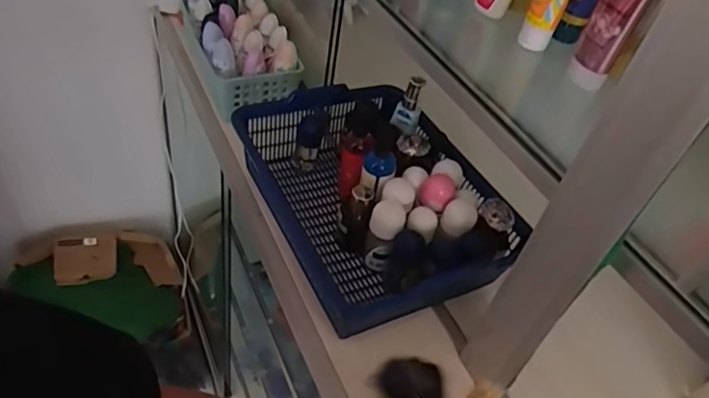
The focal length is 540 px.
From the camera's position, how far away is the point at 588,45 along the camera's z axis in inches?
21.87

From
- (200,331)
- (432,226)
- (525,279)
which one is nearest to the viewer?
(525,279)

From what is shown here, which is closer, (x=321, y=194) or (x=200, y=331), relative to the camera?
(x=321, y=194)

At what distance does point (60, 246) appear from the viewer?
1.375 meters

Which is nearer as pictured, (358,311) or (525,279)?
(525,279)

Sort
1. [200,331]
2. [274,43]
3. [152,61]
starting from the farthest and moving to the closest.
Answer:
[200,331]
[152,61]
[274,43]

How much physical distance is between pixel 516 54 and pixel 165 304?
1.343m

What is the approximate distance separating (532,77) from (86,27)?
867 millimetres

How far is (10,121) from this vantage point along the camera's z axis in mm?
1248

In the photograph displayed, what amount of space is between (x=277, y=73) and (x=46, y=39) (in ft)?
1.976

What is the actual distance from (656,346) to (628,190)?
340 millimetres

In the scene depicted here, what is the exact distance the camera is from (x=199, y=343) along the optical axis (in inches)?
57.53

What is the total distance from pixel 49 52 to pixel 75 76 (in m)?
0.077

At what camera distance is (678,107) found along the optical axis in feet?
1.053

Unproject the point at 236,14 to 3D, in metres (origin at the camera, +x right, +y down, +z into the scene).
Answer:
(-0.190, -0.296, 0.851)

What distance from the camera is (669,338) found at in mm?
610

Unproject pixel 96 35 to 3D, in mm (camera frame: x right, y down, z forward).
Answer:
(-521, -331, 1056)

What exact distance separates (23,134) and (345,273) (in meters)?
1.043

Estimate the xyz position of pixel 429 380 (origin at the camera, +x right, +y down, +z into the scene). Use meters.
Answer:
(0.054, 0.133, 0.403)

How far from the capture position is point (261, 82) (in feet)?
2.566

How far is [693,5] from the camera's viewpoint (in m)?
0.303

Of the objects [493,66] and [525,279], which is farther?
[493,66]

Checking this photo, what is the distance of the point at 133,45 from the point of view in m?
1.081
